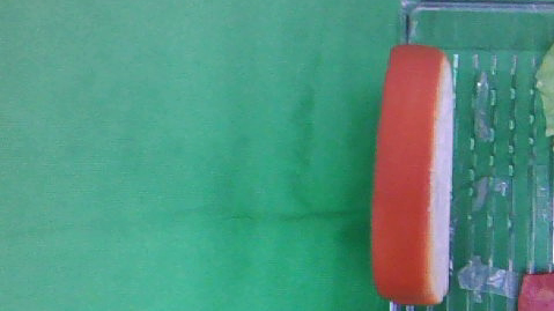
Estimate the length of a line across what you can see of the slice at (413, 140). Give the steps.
Real size: about 9.6 cm
Edges: (408, 303), (416, 45)
Apparent size = sqrt((416 - 408)^2 + (303 - 45)^2) = 258 px
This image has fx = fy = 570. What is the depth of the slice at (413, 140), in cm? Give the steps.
Distance from the camera = focal length * real size / apparent size = 570 * 9.6 / 258 = 21.2 cm
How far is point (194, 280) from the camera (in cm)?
32.4
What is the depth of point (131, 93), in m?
0.331
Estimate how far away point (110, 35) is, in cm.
33.3
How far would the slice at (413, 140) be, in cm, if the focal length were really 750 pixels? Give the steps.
Distance from the camera = focal length * real size / apparent size = 750 * 9.6 / 258 = 27.9 cm
